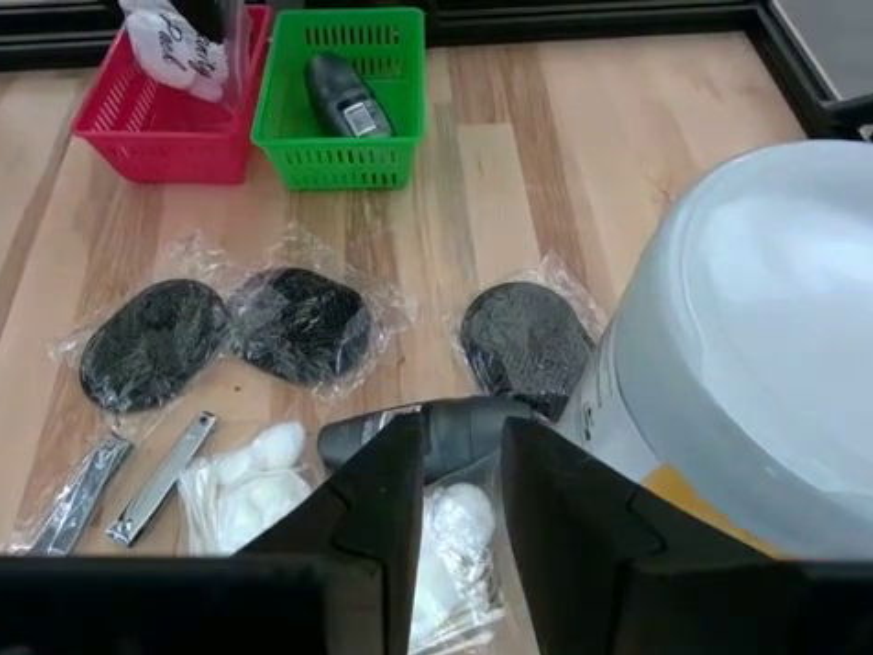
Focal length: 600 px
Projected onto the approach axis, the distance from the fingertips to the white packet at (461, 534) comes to 12.7cm.
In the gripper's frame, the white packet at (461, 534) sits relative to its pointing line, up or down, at 12.7cm down.
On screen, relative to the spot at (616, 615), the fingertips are higher.
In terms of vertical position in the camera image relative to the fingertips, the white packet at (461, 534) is further down.
